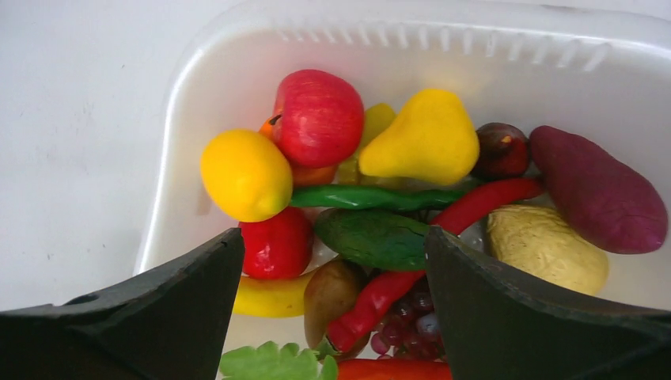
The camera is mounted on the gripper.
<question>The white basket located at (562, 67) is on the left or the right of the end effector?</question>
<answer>right</answer>
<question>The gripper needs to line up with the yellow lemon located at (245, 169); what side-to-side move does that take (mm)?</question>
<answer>60 to the left</answer>
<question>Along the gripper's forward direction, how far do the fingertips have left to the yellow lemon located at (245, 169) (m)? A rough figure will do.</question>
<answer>0.08</answer>
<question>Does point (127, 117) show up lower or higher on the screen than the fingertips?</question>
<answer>higher</answer>
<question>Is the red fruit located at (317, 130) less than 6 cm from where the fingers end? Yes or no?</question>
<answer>no</answer>
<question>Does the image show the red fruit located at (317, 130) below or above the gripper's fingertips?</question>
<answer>above</answer>
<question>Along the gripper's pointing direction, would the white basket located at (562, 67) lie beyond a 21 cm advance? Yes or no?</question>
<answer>no</answer>
